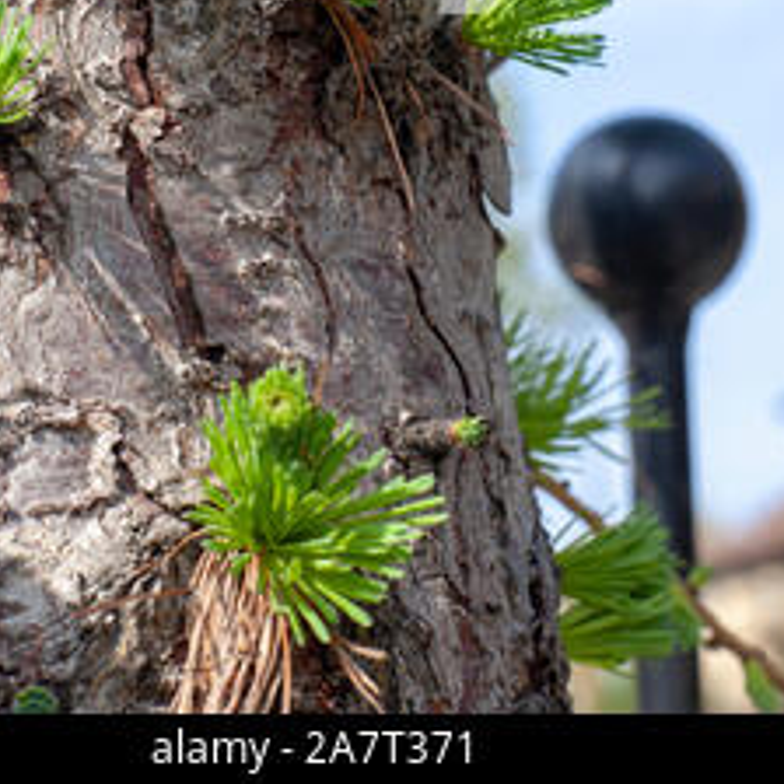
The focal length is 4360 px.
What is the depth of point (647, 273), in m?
2.15
